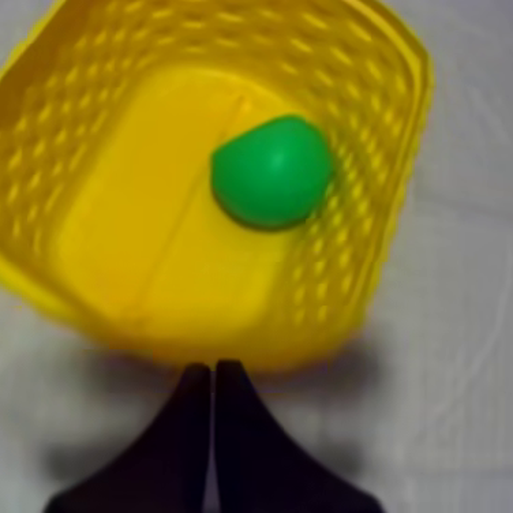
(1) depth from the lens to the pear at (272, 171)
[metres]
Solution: 0.262 metres
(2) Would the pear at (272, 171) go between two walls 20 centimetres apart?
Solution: Yes
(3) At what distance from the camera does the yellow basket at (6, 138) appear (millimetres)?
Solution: 231 millimetres
